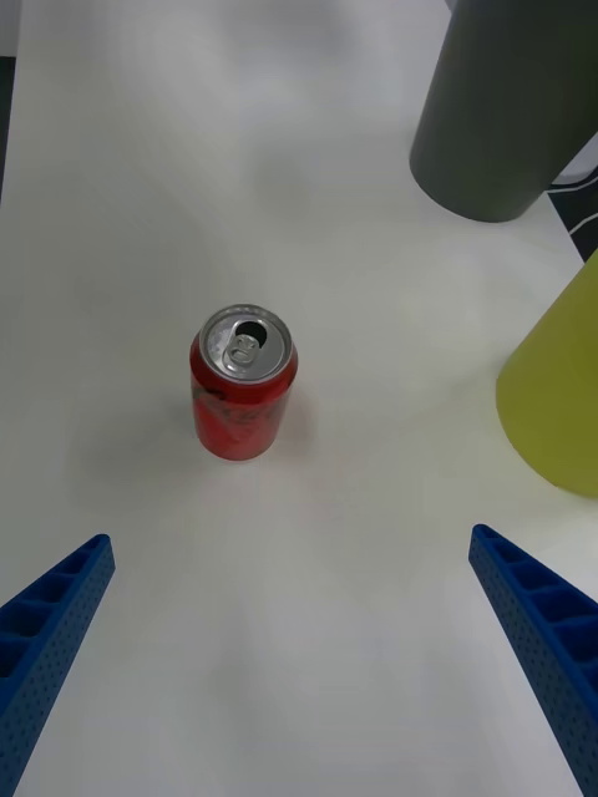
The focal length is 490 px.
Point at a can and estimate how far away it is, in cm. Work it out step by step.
Location: (242, 371)
Edges: (192, 385), (293, 379)
Size in the image = sqrt((293 - 192)**2 + (385 - 379)**2) = 101 px
Real size ~ 6.0 cm
Distance from the camera = focal length * real size / size in the image = 490 * 6.0 / 101 = 29.1 cm
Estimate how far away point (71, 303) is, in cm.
41.4
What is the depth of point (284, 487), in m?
0.375
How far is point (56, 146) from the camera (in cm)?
49.6
